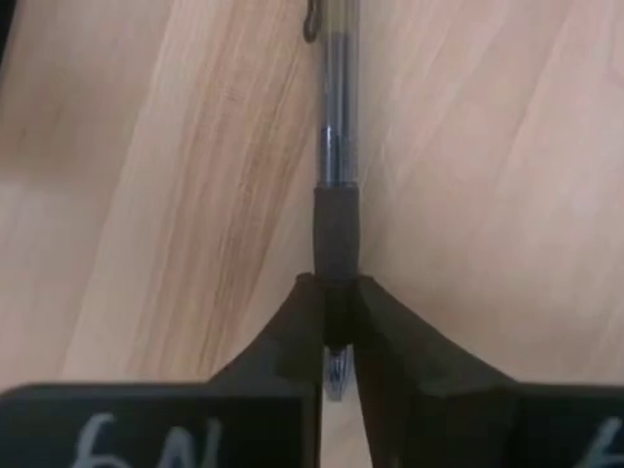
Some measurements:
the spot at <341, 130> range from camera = 9.2 centimetres
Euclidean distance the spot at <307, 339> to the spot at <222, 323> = 4.0 centimetres
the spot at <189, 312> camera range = 10.3 centimetres
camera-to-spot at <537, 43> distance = 8.9 centimetres
